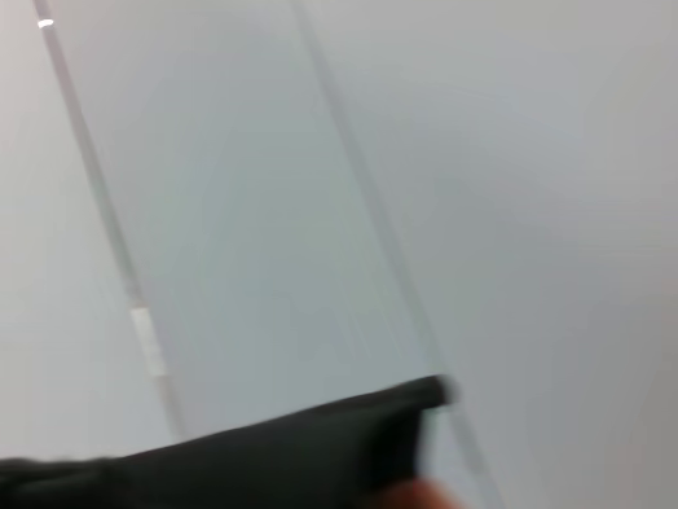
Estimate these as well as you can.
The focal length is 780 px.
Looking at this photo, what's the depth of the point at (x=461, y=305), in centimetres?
Approx. 52.4 cm.
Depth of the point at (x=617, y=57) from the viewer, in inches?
Approx. 20.1 in.
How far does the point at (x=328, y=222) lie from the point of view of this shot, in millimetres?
Approx. 566 mm.
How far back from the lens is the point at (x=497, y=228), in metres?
Approx. 0.525 m.
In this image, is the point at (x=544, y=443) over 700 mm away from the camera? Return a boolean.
False
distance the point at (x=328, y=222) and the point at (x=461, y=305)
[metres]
Approx. 0.114 m.
